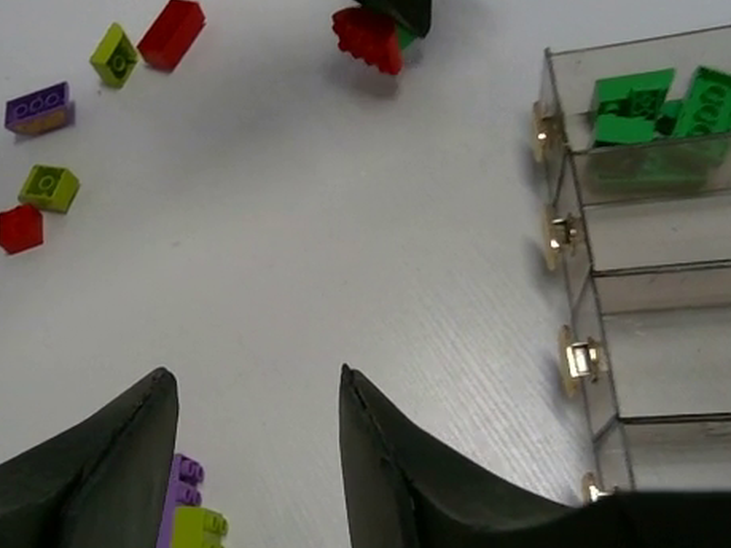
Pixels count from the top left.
In the left-right direction, the small green brick at x=51, y=185 is displaced from the claw by 19.0 cm left.
The yellow-green brick at x=199, y=528 is positioned to the gripper's left.
As far as I can tell, the yellow-green brick at x=199, y=528 is 36.4 cm from the camera.
